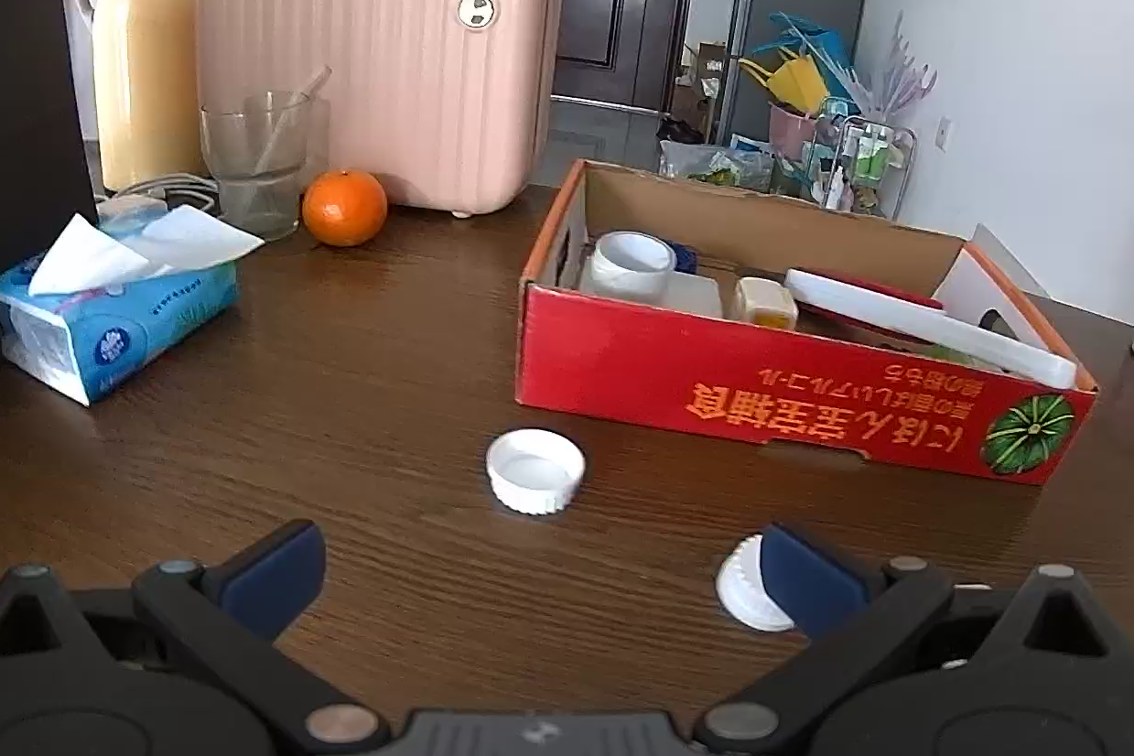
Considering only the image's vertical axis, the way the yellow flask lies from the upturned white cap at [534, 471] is up.
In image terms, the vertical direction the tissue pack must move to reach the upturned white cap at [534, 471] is down.
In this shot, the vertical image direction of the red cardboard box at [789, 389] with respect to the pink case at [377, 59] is down.
